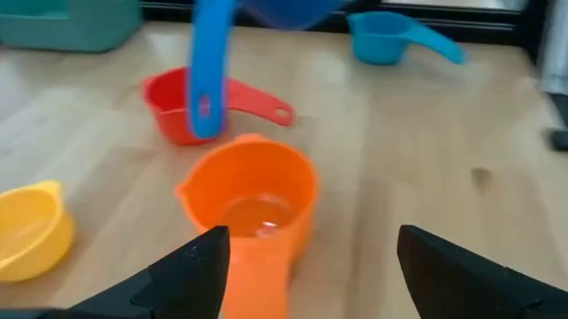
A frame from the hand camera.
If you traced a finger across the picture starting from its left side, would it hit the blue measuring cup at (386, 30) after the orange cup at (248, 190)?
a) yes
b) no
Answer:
a) yes
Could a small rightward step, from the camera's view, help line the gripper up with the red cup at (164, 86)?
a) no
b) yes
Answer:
a) no
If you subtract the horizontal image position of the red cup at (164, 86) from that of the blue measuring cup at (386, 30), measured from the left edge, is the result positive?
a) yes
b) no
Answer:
a) yes
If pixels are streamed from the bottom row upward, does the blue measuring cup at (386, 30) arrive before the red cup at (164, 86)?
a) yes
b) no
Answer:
b) no
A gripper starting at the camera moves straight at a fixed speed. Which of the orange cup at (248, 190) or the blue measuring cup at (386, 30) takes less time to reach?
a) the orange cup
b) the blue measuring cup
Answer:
a) the orange cup
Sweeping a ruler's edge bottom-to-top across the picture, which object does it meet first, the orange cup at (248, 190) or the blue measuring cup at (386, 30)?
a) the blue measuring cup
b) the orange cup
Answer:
b) the orange cup
